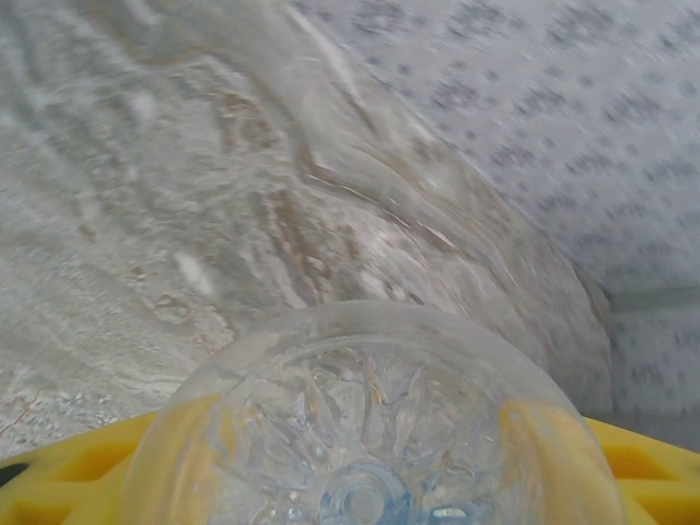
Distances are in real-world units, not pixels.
- The point at 582,404 to the point at 33,200, how far? Answer in a sentence.
- The point at 33,200 lies at a distance from the point at 582,404 of about 657mm.
- Which is nearer to the camera, would you say: the point at 30,277 or the point at 558,59? Answer in a sentence.
- Looking at the point at 30,277 and the point at 558,59, the camera sits closer to the point at 30,277.
- Given 200mm, is the point at 582,404 nearer the camera than that? Answer yes or no.
- no
